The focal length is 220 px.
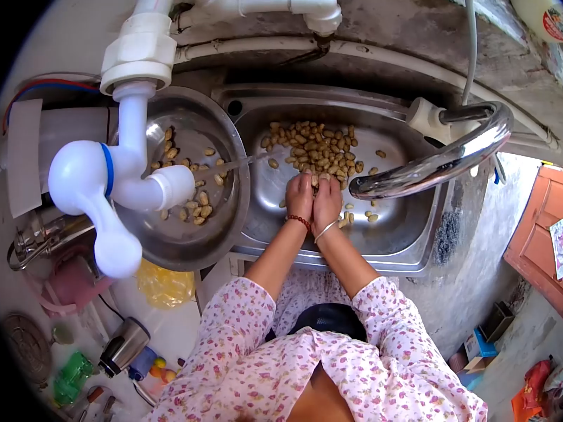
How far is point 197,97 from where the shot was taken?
0.30 m

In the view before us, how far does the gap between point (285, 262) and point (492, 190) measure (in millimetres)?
1519

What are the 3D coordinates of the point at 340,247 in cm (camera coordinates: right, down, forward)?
(10.3, 6.5, 37.2)

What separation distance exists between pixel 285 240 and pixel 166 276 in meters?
0.31

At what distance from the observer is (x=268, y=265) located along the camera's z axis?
0.38 meters

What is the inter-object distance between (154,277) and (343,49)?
0.55m

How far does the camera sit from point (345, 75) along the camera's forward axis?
375mm

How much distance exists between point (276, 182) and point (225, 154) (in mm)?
214

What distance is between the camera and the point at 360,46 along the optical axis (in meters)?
0.20

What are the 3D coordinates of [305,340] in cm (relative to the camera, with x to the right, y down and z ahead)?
(2.7, 17.2, 25.1)

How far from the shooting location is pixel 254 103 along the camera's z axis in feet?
1.27

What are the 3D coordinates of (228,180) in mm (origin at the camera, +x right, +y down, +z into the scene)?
(-106, -60, 423)

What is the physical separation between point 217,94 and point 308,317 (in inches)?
21.27

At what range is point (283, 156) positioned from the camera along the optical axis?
580 mm

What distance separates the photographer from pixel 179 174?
0.14 m

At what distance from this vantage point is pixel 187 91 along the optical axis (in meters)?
0.30

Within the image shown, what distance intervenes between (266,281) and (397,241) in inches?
12.65

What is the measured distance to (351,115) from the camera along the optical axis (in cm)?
51.3
